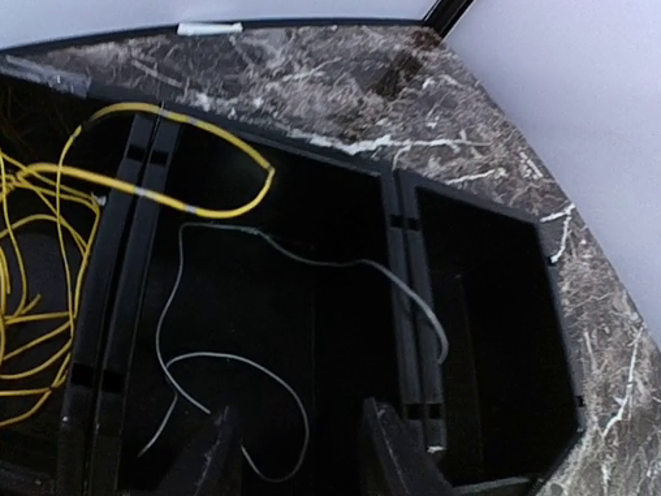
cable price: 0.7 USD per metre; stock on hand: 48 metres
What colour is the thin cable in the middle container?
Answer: The thin cable in the middle container is grey.
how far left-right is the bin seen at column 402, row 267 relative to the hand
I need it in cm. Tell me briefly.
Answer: Close to 4.7 centimetres right.
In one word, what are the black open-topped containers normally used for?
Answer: Storage
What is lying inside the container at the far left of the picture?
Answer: Tangled yellow cables
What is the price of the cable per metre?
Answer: 0.7 USD per metre
